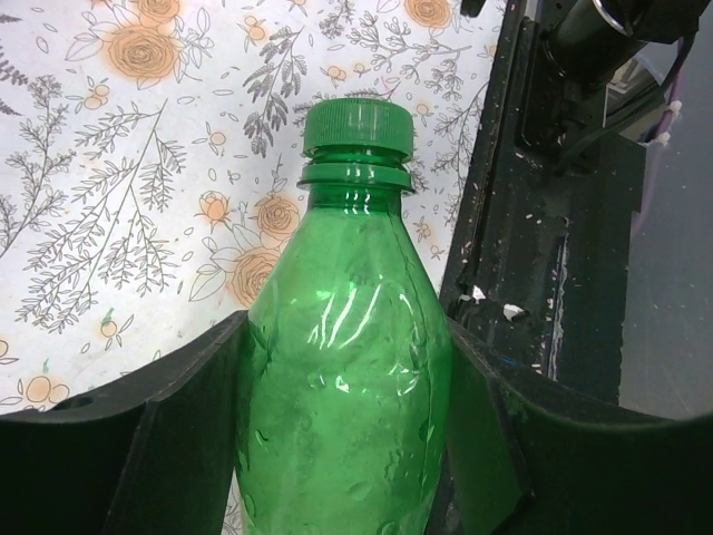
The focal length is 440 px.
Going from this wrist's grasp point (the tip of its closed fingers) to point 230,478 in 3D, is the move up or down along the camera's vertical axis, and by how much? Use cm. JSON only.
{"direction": "down", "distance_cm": 4.0}

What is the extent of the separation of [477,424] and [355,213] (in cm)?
5.7

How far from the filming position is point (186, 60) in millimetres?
287

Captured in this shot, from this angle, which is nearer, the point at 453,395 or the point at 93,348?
the point at 453,395

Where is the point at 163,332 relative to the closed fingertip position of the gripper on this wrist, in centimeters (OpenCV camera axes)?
(-10.1, 1.6, 9.1)

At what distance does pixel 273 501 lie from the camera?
101 millimetres

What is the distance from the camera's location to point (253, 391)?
0.11m

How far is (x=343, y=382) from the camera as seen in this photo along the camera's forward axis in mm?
97

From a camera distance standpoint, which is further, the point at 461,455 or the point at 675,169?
the point at 675,169

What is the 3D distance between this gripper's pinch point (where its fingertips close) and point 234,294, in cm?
12.4

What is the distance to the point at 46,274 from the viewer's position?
0.23 metres

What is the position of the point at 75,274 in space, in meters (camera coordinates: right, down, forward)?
(-0.150, 0.002, 0.238)

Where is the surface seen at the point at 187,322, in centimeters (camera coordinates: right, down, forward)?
(-9.0, 2.9, 24.5)

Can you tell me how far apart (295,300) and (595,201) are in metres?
0.32

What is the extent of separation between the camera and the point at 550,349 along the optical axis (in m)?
0.29

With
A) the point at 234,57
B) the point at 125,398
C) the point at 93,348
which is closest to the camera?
the point at 125,398

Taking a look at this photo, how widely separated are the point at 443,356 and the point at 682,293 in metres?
0.32

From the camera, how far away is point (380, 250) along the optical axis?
0.351 feet

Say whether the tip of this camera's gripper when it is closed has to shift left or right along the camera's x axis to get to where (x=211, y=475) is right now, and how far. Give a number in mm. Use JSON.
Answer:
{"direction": "left", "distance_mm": 31}

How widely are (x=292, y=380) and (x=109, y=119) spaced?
24.3 cm

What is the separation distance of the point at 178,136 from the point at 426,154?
16.6 cm

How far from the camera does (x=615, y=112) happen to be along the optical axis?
14.50 inches

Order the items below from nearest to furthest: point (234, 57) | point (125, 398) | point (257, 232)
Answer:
1. point (125, 398)
2. point (257, 232)
3. point (234, 57)

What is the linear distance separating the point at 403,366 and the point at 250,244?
7.22 inches

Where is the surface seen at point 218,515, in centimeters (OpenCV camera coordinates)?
(-3.3, 6.3, 11.1)

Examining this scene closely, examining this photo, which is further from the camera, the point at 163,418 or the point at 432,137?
the point at 432,137

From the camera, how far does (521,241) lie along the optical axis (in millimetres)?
315
